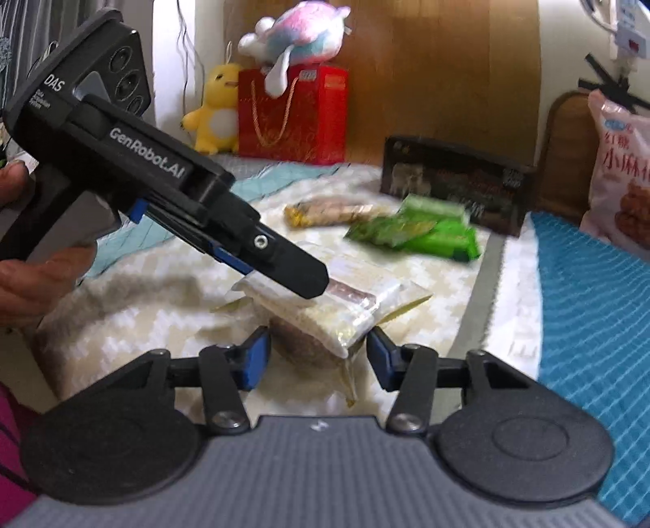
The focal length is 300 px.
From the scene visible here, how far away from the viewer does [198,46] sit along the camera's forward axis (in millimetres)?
701

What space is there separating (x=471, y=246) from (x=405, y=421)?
0.219 m

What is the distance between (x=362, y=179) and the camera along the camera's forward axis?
0.463 meters

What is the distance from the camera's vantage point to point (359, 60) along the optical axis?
49.4cm

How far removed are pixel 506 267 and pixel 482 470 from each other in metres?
0.238

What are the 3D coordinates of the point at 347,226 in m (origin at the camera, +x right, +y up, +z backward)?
(0.034, 0.029, -0.299)

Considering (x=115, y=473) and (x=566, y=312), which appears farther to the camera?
(x=566, y=312)

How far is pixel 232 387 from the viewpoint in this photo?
0.067 meters

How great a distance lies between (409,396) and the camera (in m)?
0.063

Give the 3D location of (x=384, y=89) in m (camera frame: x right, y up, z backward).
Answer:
(0.133, 0.313, -0.493)

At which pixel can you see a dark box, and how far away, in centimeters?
(455, 183), 32.8 centimeters

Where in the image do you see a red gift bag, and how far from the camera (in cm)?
(293, 114), 50.5 cm

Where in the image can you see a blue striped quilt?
(589, 305)

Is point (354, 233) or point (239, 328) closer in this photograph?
point (239, 328)

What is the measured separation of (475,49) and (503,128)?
0.472 ft

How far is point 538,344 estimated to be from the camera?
14.4 centimetres

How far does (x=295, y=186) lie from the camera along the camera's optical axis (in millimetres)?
406

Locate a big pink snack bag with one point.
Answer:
[622,171]

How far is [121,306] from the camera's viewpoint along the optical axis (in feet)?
0.593

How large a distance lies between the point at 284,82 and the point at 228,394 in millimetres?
489
